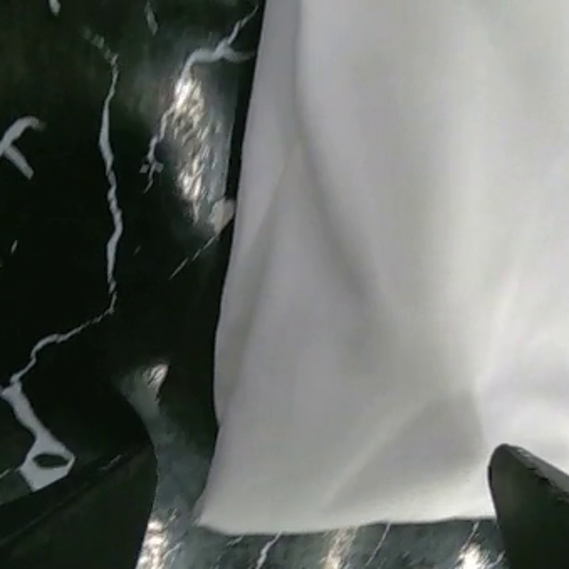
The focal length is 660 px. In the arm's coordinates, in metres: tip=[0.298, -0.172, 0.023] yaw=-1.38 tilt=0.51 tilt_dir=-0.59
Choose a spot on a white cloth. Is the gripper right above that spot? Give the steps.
White cloth: at (548, 215)
Spot straight below the gripper: (316, 465)
Error right in the picture ~ 0.055 m
Error up in the picture ~ 0.053 m
Picture right, in the arm's axes = (cos(yaw), sin(yaw)) = (cos(-1.38), sin(-1.38)) = (0.190, -0.982)
Picture up, in the arm's axes = (-sin(yaw), cos(yaw)) = (0.982, 0.190)
Move = error right * picture right + error up * picture up = 0.055 * (0.190, -0.982) + 0.053 * (0.982, 0.190) = (0.062, -0.044) m
Target = tip + move = (0.298, -0.172) + (0.062, -0.044) = (0.360, -0.216) m
Length of the move = sqrt(0.062**2 + (-0.044)**2) = 0.076 m
Lined up (within 0.02 m)? 0.076 >= 0.02, so no
